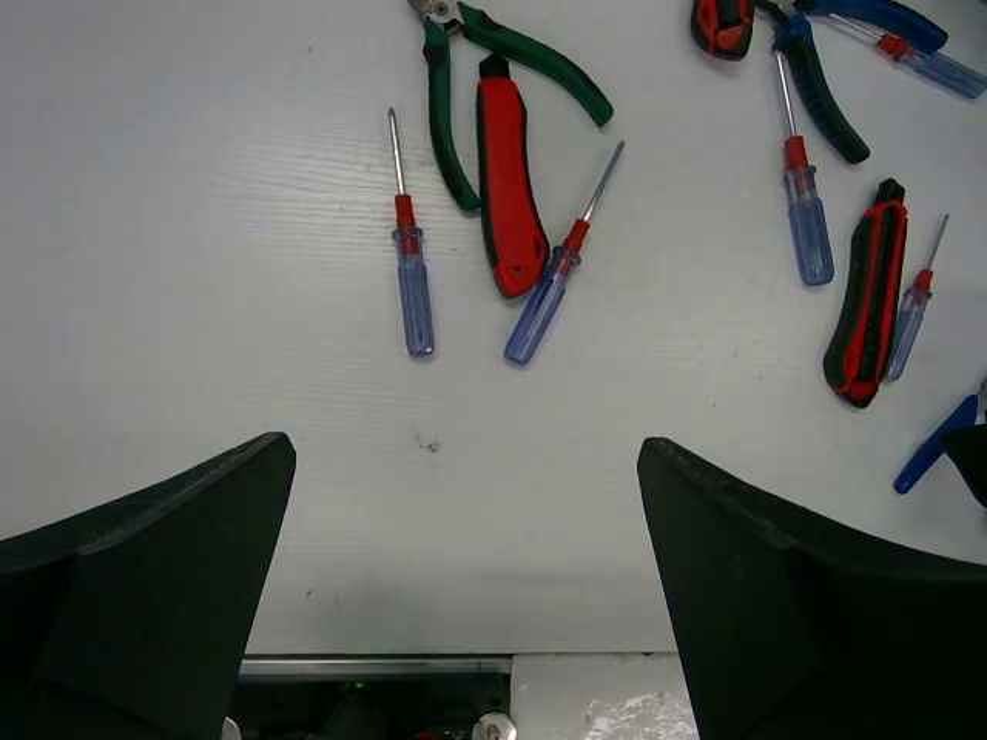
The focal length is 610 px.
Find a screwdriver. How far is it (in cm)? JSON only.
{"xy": [546, 296], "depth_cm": 38.6}
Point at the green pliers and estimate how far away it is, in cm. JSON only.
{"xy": [478, 23], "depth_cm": 38.0}
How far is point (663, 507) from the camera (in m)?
0.13
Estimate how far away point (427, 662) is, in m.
0.40
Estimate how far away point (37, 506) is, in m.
0.36
